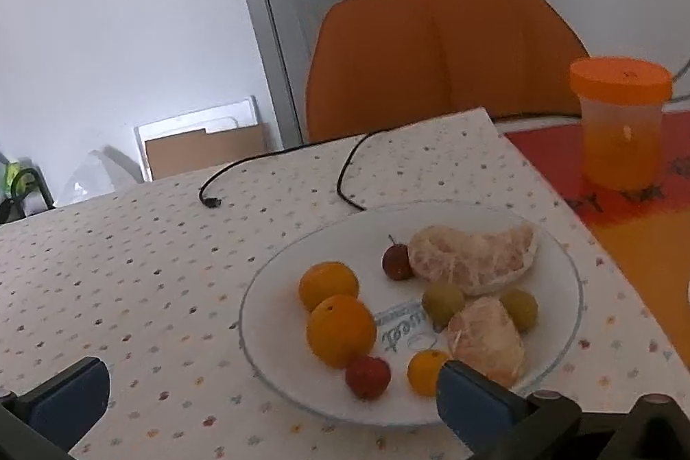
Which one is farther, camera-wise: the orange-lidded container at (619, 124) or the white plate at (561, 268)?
orange-lidded container
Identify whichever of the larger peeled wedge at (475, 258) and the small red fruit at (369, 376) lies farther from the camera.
larger peeled wedge
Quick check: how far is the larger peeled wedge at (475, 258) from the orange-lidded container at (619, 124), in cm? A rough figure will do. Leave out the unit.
21
